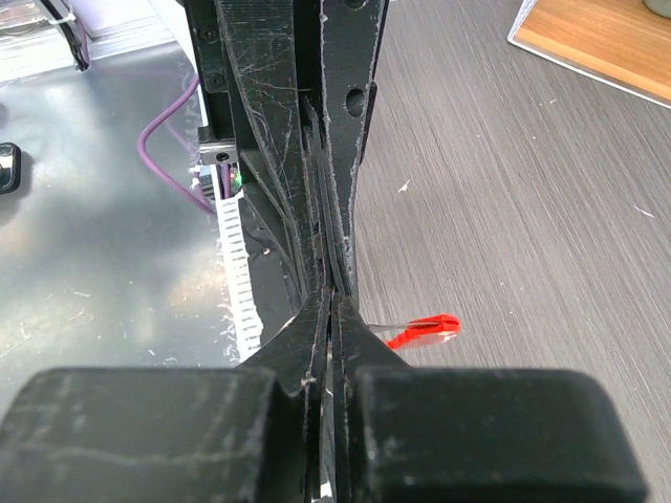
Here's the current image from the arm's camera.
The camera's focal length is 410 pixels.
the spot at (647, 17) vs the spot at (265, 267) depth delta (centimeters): 8
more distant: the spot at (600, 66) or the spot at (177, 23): spot at (600, 66)
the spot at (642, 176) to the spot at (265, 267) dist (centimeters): 48
